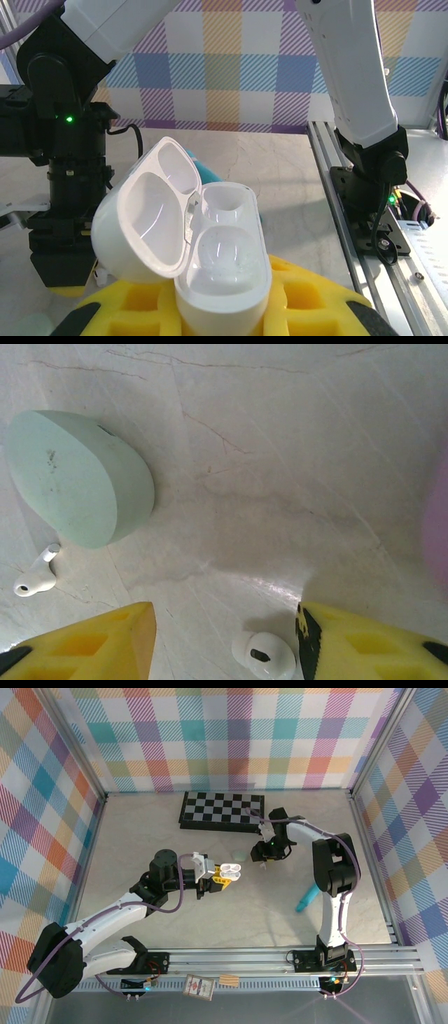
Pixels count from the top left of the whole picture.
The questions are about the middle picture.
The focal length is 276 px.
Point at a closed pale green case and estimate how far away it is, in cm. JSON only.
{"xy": [80, 476], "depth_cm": 8.8}
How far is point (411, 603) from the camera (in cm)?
8.0
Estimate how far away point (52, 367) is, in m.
0.116
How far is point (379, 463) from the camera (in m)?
0.074
